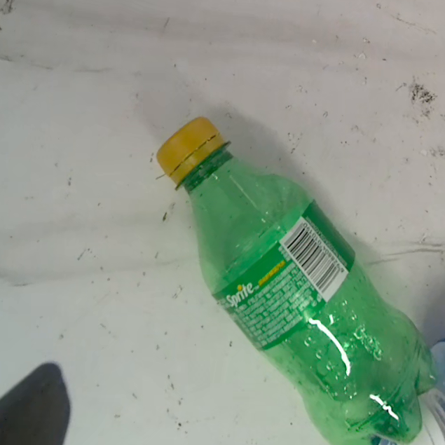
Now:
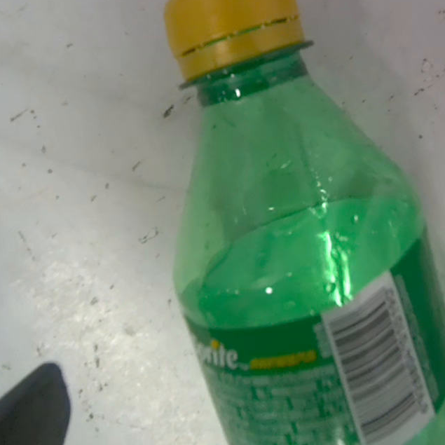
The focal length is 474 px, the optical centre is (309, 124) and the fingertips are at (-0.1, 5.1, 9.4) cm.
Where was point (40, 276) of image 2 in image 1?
[121, 345]
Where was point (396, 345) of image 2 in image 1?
[317, 245]
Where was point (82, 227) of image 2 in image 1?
[137, 304]
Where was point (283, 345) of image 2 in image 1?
[269, 265]
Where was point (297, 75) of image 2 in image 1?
[229, 158]
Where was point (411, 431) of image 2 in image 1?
[339, 281]
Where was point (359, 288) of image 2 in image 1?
[291, 227]
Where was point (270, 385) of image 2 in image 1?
[270, 288]
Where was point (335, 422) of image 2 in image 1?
[305, 289]
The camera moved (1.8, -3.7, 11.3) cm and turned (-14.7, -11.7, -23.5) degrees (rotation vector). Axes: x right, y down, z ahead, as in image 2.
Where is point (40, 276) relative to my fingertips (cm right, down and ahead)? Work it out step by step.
In image 1: (121, 345)
Lens distortion: small
Corrected for the turn = (121, 345) rotated by (14.7, 11.7, 23.5) degrees = (192, 142)
Parallax in x = 192 - 40 = 152 px
Pixels from centre = 192 - 309 = -117 px
Depth = (focal length * move right - pixels from centre * move ahead) / parallax = (474 * 1.8 - (-117) * 11.3) / 152 = (853.2 - (-1322.1)) / 152 = 2175.3 / 152 = 14.3 cm
Right of the camera ~ -8.1 cm
Down from the camera ~ 4.3 cm
From the fingertips = (right, down, depth) - fingertips = (-8.1, 4.3, 14.3) - (-0.1, 5.1, 9.4) = (-8.0, -0.8, 4.9) cm
Between the fingers? no
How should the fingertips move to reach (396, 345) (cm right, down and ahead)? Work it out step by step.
In image 1: (317, 245)
Lens distortion: small
Corrected for the turn = (317, 245) rotated by (14.7, 11.7, 23.5) degrees = (387, 138)
Parallax in y = 138 - 345 = -207 px
Pixels from centre = 138 - 124 = 14 px
Depth = (focal length * move down - pixels from centre * move ahead) / parallax = (474 * (-3.7) - 14 * 11.3) / (-207) = (-1753.8 - 158.2) / (-207) = -1912 / (-207) = 9.2 cm
Right of the camera ~ 1.7 cm
Down from the camera ~ 4.0 cm
From the fingertips = (right, down, depth) - fingertips = (1.7, 4.0, 9.2) - (-0.1, 5.1, 9.4) = (1.8, -1.1, -0.2) cm
Between the fingers? maybe
